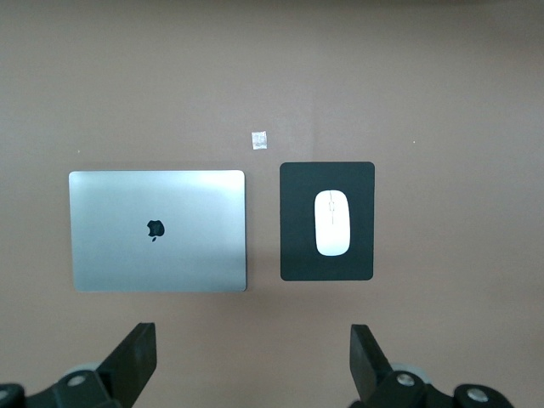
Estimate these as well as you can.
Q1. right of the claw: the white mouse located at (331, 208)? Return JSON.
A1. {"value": true}

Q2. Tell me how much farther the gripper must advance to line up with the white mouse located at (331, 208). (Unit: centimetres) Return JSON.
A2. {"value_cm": 40.8}

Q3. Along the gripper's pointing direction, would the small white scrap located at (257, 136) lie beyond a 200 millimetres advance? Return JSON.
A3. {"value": true}

